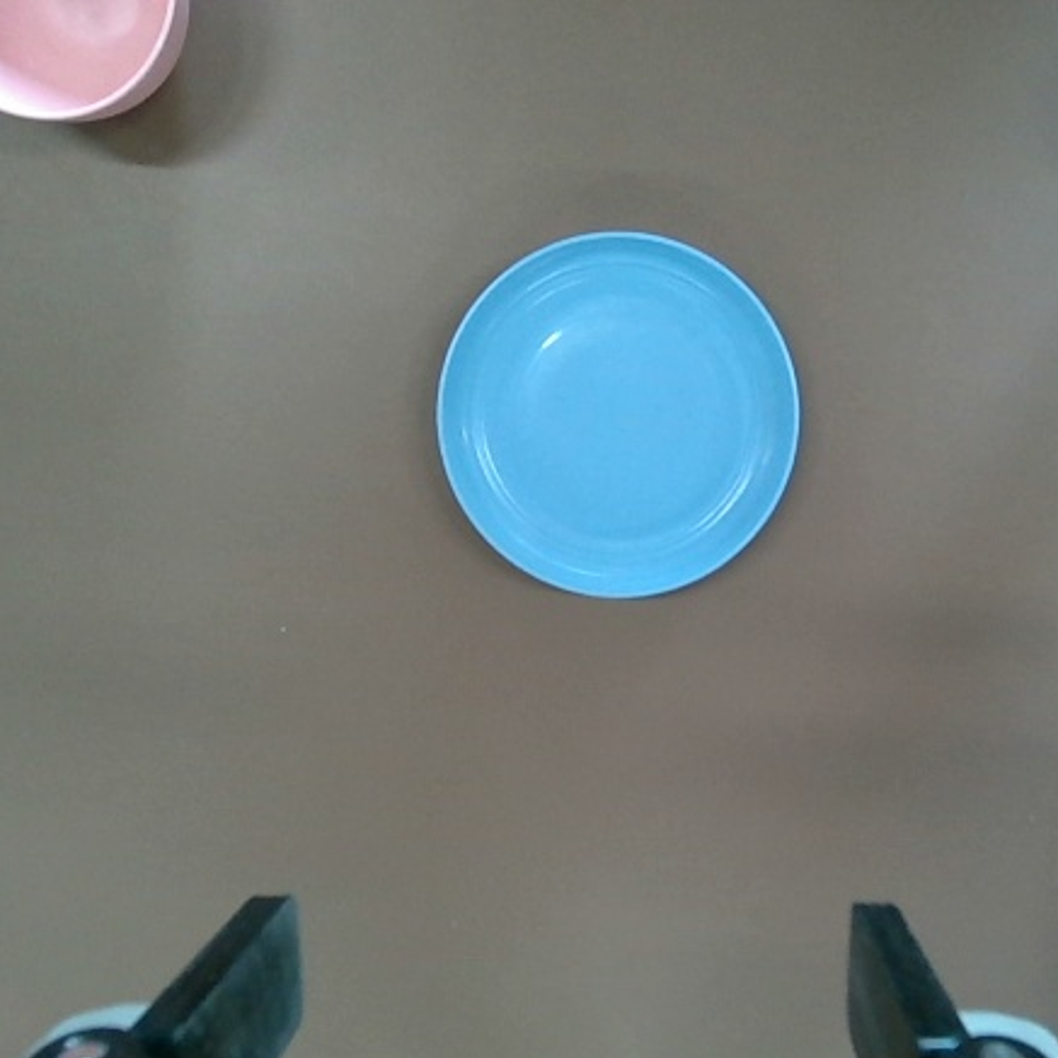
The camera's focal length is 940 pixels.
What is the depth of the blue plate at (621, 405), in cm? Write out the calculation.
Real span ≈ 20.0 cm
Edges: (618, 233), (618, 596)
Apparent span = 596 - 233 = 363 px
Depth = focal length × real span / apparent span = 940 × 20.0 / 363 = 51.8 cm
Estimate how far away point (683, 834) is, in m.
0.593
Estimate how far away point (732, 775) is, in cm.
58.5
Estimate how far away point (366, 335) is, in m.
0.525
